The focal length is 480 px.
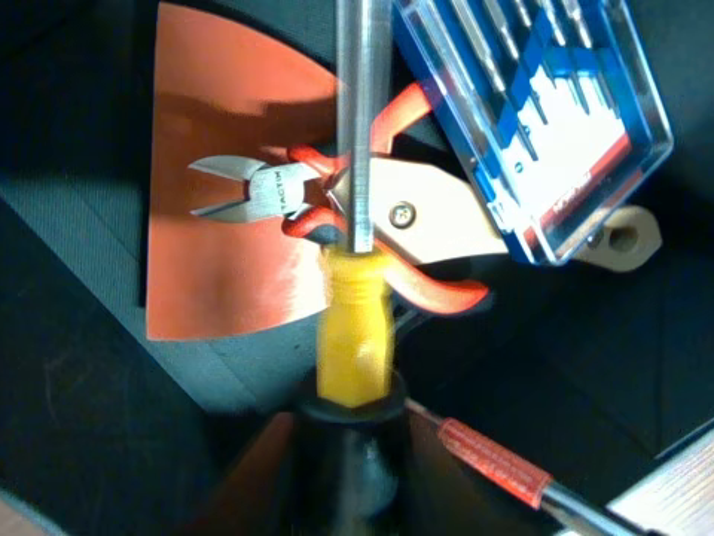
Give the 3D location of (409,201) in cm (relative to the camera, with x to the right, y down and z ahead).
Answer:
(1.7, -2.1, 15.5)

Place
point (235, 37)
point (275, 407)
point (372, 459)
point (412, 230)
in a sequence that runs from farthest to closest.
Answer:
point (275, 407)
point (412, 230)
point (235, 37)
point (372, 459)

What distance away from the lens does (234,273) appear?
0.15 meters

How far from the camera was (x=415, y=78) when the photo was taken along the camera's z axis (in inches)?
5.46

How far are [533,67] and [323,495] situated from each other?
5.17 inches

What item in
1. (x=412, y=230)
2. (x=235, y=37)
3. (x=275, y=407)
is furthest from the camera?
(x=275, y=407)

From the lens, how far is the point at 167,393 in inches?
6.35

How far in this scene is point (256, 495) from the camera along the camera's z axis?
0.207ft

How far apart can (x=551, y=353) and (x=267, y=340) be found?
4.09 inches

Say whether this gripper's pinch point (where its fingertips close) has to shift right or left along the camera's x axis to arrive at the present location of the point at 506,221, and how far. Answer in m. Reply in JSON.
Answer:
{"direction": "right", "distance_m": 0.046}

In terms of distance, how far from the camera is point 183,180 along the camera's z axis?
0.461 feet

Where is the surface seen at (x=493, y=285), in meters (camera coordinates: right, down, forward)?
(0.052, 0.007, 0.187)

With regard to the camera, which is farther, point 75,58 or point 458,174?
point 458,174

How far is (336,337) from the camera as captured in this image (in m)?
0.08

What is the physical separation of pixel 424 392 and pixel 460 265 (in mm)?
53

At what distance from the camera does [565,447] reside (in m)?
0.14

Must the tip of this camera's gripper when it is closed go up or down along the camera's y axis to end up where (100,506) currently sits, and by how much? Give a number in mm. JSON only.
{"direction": "down", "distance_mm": 19}

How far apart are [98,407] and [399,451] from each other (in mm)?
89

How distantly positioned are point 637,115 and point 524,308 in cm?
7.9

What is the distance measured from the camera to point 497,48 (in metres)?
0.14

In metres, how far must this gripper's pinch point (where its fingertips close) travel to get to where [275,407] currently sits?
0.09

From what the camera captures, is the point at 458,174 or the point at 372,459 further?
the point at 458,174

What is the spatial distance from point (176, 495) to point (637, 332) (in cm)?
15.5

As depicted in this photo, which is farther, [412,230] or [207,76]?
[412,230]

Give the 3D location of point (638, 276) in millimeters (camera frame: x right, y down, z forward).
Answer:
(108, 3, 184)

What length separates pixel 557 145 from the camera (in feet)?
0.50

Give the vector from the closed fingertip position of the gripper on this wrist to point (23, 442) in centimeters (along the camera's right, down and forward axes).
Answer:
(-6.8, 0.2, 0.3)
